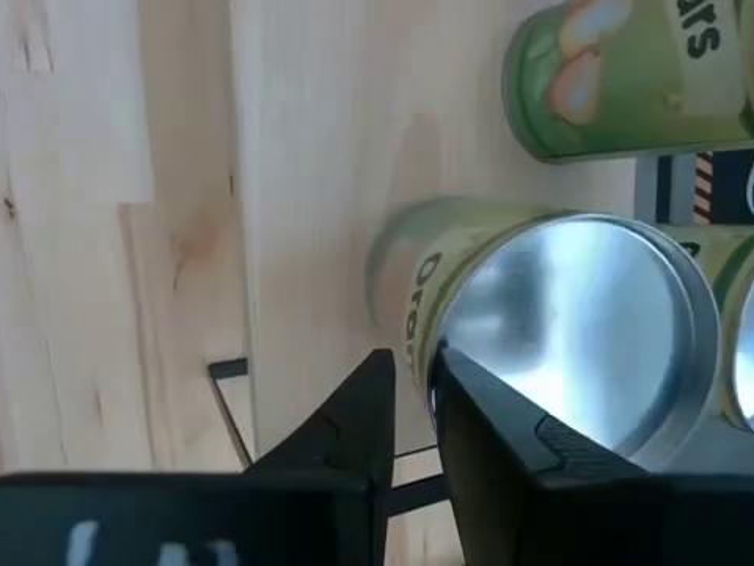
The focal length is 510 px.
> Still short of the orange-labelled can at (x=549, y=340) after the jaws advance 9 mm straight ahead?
Yes
